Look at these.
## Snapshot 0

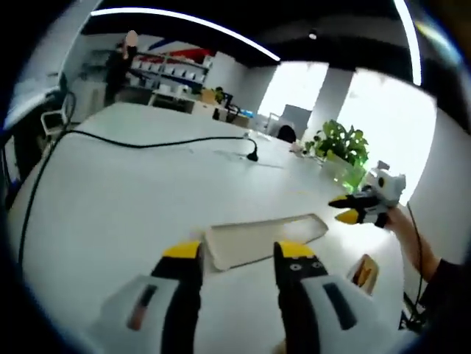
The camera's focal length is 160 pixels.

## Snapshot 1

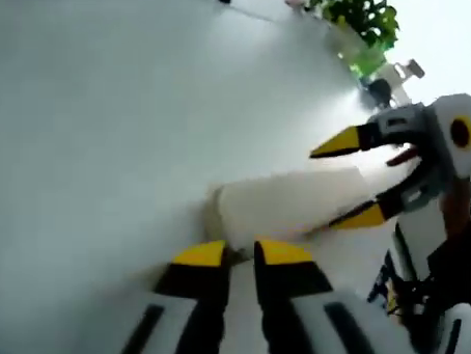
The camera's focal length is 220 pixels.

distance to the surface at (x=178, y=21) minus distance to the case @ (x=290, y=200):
7.0 cm.
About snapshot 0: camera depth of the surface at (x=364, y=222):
23.0 cm.
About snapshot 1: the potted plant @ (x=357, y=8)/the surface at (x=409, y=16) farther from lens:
The surface at (x=409, y=16).
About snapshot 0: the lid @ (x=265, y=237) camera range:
18.9 cm.
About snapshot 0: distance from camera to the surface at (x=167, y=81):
363.6 cm.
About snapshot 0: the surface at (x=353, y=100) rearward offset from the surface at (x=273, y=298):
182.3 cm.
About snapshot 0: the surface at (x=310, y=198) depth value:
38.0 cm.
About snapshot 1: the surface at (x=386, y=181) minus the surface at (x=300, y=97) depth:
8.2 cm.
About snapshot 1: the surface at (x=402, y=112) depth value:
14.7 cm.
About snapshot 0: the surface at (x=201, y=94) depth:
253.9 cm.
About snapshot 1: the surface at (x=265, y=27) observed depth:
40.9 cm.
